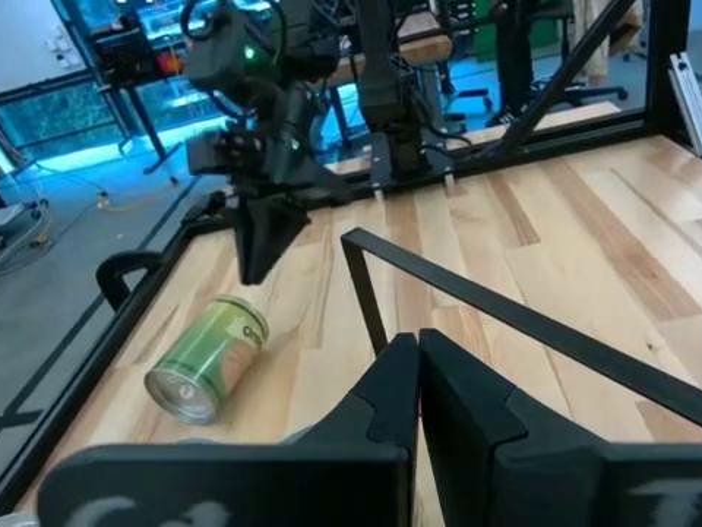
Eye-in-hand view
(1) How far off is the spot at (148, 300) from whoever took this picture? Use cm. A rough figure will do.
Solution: 63 cm.
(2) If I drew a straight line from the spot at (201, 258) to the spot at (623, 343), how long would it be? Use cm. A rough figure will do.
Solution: 55 cm.
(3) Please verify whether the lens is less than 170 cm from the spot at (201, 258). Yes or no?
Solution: Yes.
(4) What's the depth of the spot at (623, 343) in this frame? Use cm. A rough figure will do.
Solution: 37 cm.
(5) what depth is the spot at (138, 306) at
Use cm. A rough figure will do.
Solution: 61 cm.
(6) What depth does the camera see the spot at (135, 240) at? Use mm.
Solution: 3203 mm.
